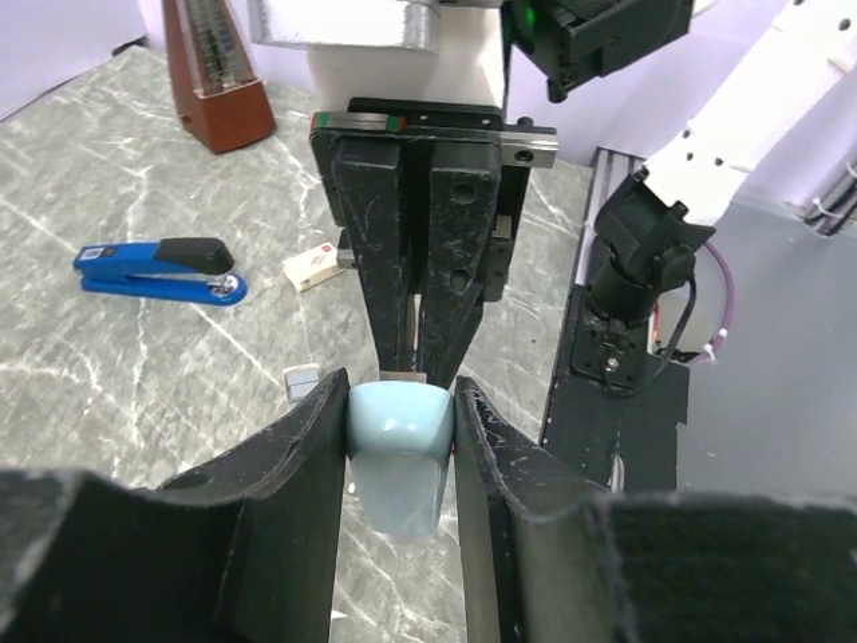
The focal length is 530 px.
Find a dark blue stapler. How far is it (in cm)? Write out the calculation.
Position in the image: (117, 268)
Opposite edges: (72, 266), (229, 272)
Size in pixels = √((229 - 72)² + (272 - 266)²) = 157 px
Actual size ≈ 14.5 cm
Depth = focal length · actual size / size in pixels = 530 · 14.5 / 157 = 48.9 cm
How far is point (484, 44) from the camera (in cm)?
15.1
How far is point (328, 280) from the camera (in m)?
0.54
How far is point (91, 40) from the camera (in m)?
0.73
